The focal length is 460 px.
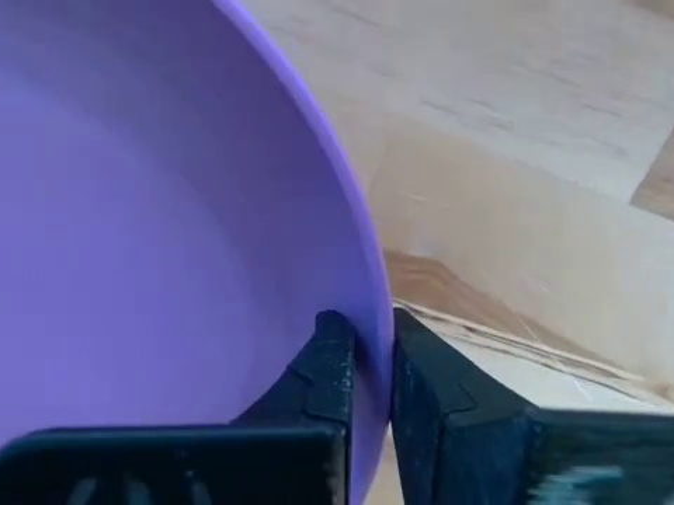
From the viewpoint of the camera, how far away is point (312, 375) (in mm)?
71

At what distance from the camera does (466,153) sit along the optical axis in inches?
4.38

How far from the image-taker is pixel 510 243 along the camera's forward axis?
0.397 ft

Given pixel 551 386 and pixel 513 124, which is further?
pixel 551 386

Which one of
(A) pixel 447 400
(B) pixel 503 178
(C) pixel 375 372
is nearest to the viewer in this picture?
(A) pixel 447 400

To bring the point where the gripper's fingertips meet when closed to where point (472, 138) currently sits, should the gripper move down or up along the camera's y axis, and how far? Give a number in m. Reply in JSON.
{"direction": "up", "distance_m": 0.046}

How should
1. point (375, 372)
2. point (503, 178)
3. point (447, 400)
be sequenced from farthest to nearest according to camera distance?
point (503, 178) → point (375, 372) → point (447, 400)

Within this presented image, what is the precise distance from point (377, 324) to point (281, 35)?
66 mm

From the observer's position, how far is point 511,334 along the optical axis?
13.2 centimetres

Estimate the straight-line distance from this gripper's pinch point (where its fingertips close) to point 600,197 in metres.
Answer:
0.069

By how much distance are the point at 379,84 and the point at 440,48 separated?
15mm

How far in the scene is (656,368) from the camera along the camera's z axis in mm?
140

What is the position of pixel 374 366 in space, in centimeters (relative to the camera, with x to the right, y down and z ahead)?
(0.8, 2.4, 9.5)

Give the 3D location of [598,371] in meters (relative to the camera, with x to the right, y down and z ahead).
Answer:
(0.079, 0.036, 0.139)

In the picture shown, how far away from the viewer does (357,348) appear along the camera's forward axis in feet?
0.296

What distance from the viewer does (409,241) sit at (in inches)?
4.68

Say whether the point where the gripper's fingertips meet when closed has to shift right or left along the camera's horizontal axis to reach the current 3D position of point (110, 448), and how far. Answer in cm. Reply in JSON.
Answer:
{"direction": "left", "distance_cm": 2.4}

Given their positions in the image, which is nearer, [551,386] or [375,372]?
[375,372]

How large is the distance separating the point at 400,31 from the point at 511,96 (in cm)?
3.0

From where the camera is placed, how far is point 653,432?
3.6 centimetres

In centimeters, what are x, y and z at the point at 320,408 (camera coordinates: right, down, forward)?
(-0.2, 2.1, 6.1)

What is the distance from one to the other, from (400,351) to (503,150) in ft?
0.194

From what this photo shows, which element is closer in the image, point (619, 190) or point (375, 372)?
point (375, 372)

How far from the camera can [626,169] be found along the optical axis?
0.116 m

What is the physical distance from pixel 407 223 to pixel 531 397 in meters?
0.071

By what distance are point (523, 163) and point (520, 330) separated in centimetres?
4.8

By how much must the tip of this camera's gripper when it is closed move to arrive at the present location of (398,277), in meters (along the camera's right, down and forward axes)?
(0.009, -0.012, 0.013)
